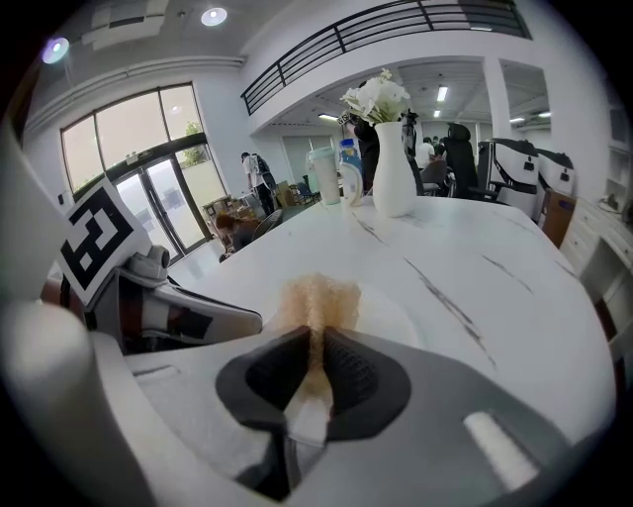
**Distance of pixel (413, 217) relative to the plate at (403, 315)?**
0.26 m

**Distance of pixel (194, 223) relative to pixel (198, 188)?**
0.91 m

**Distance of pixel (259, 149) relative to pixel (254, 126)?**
0.68 m

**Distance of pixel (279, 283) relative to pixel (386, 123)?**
0.36 m

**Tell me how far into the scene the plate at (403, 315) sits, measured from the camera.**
0.13 m

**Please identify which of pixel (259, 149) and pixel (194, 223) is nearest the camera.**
pixel (194, 223)

